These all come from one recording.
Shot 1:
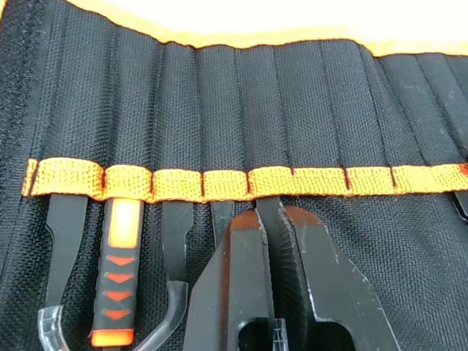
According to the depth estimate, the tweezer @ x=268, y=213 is 3.9 inches from the camera.
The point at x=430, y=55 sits 5.4 inches from the camera.
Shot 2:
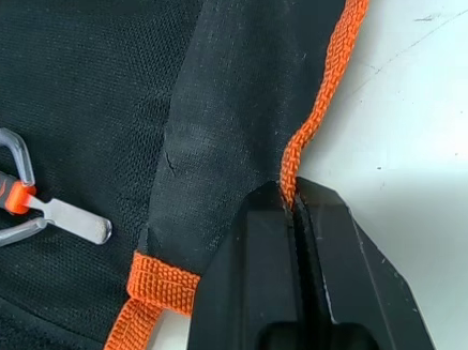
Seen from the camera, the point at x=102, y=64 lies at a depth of 4.8 inches.
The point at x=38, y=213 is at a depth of 5.0 inches.
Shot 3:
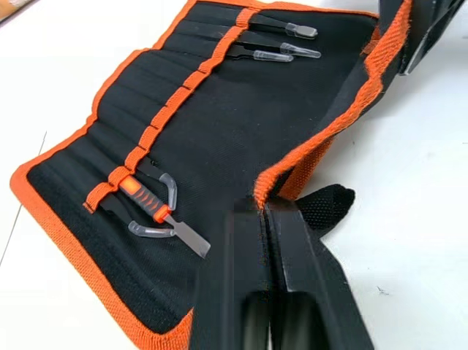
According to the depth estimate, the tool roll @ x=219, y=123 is 6.7 inches from the camera.
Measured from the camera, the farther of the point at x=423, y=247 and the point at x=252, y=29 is the point at x=252, y=29.
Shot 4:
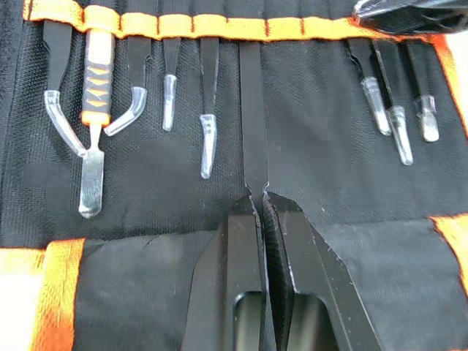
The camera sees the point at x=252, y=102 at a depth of 4.7 inches.
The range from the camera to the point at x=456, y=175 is 5.3 inches.
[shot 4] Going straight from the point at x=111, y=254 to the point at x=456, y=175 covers 6.1 inches.
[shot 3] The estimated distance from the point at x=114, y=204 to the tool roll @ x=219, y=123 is 3.0 inches.
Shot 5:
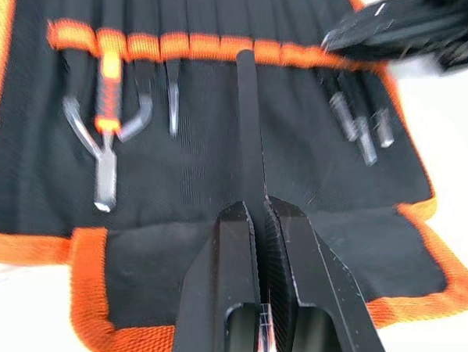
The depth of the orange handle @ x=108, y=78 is 5.7 inches.
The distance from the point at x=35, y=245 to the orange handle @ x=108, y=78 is 3.1 inches.
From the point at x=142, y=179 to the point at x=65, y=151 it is 1.3 inches.
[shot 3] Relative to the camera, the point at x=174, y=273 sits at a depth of 5.5 inches.
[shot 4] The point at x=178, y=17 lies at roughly 5.0 inches from the camera.
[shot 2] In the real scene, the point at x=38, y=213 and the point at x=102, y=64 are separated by 1.9 inches, point to point.
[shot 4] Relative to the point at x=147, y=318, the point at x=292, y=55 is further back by 1.5 inches.
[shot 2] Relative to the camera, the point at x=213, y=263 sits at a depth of 2.7 inches.
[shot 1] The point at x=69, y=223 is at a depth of 3.5 inches.
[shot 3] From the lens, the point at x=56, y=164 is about 7.7 inches away.
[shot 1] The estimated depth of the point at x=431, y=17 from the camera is 5.9 inches.
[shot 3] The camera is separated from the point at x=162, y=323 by 5.1 inches.
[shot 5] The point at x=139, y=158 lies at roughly 5.3 inches from the camera.
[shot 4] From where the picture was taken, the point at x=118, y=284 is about 3.7 inches away.
